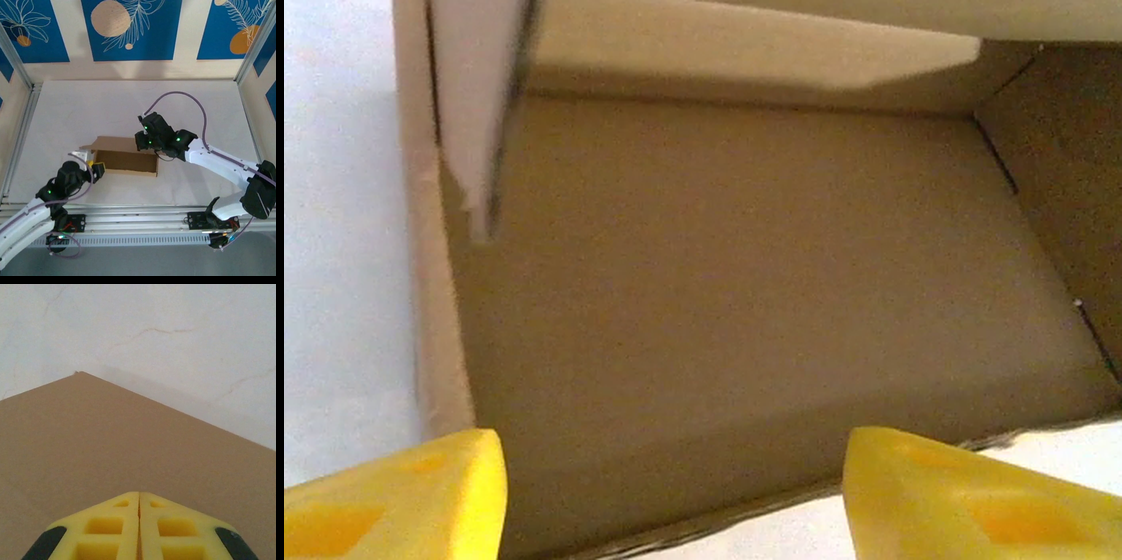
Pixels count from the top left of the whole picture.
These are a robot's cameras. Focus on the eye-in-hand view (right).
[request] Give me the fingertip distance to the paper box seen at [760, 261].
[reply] approximately 14.1 centimeters
